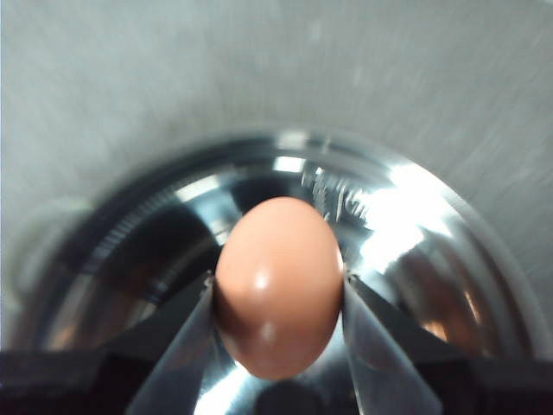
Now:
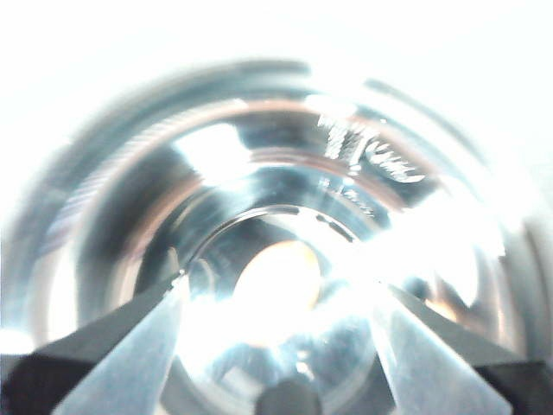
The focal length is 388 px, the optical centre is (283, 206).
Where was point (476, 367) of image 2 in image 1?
on the gripper
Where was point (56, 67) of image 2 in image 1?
[91, 160]
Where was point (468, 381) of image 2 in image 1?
on the gripper
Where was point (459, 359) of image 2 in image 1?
on the gripper
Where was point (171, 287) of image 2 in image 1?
on the gripper
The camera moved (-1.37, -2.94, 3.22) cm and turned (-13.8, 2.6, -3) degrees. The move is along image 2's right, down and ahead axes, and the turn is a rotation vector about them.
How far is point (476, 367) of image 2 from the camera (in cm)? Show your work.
Same point in image 1: it moves with the camera, so can't triangulate
Estimated depth ≈ 6.7 cm
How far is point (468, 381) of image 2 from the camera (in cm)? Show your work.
Same point in image 1: it moves with the camera, so can't triangulate
Estimated depth ≈ 6.8 cm
